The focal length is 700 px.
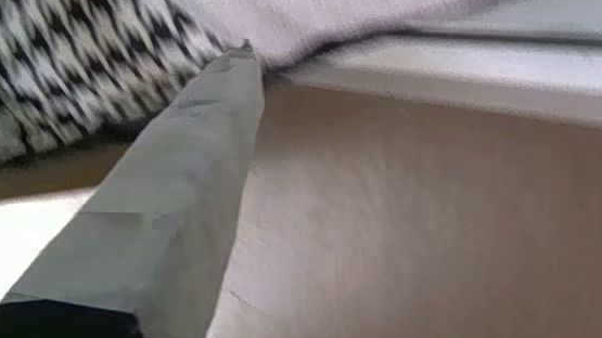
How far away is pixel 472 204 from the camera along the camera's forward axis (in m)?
0.389

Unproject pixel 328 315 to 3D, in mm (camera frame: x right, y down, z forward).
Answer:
(23, 107, 529)

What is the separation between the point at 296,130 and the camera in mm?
524

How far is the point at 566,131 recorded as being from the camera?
1.074 ft

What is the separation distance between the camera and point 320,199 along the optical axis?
51.3 cm

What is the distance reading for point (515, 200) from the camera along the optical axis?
36.2 centimetres

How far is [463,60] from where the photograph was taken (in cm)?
29.3

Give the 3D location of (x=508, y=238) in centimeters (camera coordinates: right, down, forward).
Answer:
(11.3, 3.8, 37.1)

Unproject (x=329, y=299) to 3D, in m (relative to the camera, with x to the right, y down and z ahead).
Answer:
(0.023, 0.095, 0.525)

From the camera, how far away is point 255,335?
2.050 ft

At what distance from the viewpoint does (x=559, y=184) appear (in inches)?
13.27

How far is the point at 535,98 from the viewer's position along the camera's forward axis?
274 millimetres
